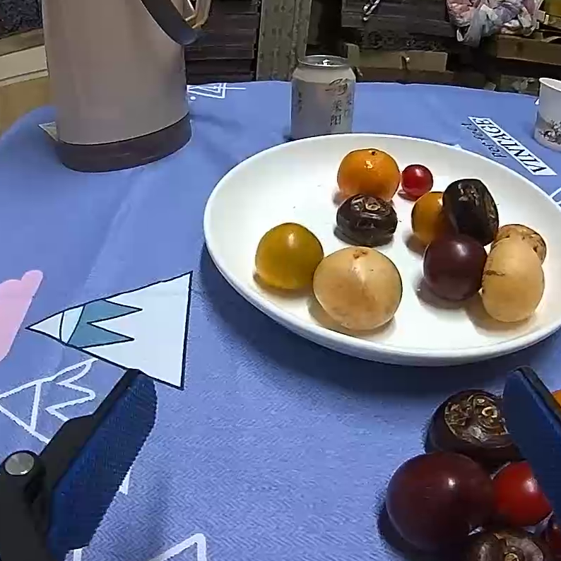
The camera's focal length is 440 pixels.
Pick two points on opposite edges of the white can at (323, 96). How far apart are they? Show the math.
Real size ~ 6.3 cm
Edges: (291, 96), (354, 97)
Size in pixels = sqrt((354 - 291)**2 + (97 - 96)**2) = 63 px
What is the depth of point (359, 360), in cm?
22.2
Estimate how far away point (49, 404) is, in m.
0.177
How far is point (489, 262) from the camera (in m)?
0.224
